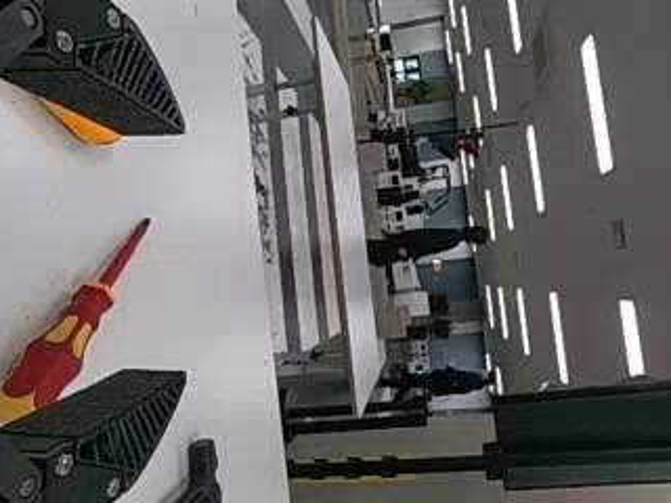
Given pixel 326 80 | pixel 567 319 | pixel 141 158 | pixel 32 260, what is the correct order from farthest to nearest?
pixel 567 319
pixel 326 80
pixel 141 158
pixel 32 260

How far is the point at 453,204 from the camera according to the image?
1084.5 cm

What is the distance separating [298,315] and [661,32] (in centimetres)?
319.5

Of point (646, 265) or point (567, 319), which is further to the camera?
point (567, 319)

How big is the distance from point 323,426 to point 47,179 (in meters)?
2.34

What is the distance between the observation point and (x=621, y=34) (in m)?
3.55

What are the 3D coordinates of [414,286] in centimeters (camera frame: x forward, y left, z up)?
(1019.9, -176.9, -77.6)

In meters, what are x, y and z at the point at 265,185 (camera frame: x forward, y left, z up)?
(3.009, 0.460, 0.435)

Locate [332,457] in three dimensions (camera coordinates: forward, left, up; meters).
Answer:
(2.500, 0.016, -1.136)

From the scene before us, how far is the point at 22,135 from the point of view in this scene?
288mm

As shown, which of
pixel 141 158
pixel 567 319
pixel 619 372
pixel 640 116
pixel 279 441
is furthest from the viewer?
pixel 567 319

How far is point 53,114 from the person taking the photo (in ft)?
1.03

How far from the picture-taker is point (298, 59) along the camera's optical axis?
4.44 metres

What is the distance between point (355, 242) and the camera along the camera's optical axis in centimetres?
159.0

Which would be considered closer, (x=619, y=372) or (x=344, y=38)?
(x=619, y=372)

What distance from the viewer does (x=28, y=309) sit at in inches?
10.95

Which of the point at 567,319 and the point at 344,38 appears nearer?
the point at 567,319

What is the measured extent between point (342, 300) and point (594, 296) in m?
4.46

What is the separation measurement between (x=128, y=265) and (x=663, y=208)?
3822mm

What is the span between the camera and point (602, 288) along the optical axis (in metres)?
4.55

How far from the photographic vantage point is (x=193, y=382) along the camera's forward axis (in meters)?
0.45

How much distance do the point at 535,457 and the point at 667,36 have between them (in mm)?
2977

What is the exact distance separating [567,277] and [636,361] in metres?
1.94
